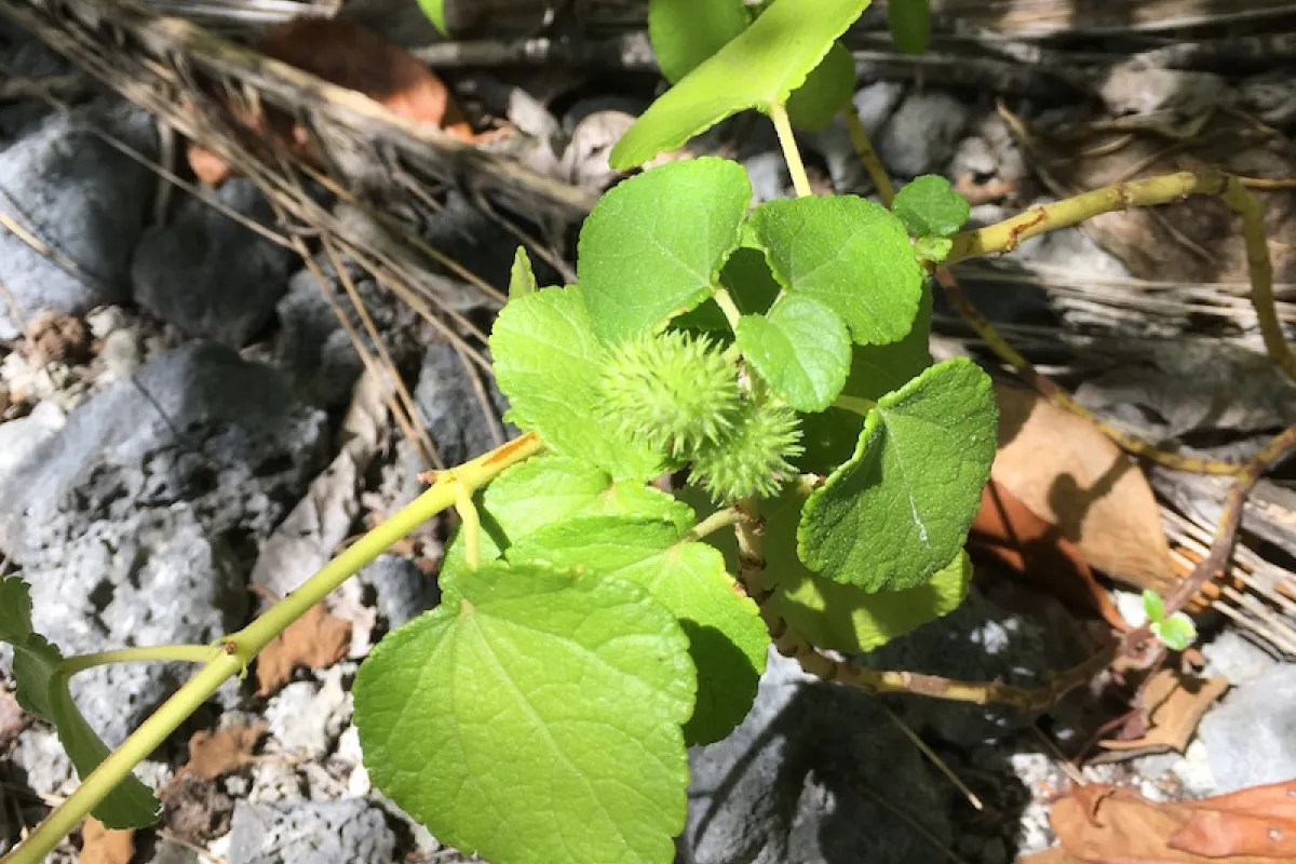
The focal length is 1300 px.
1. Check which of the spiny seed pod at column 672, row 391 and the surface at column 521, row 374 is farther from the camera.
the surface at column 521, row 374
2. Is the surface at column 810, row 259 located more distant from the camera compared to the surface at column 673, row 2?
no
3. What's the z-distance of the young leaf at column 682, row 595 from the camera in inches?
6.2 inches
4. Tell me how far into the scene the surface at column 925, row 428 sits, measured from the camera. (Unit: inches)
6.0 inches
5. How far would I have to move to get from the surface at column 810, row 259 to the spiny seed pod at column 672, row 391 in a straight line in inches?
1.0 inches
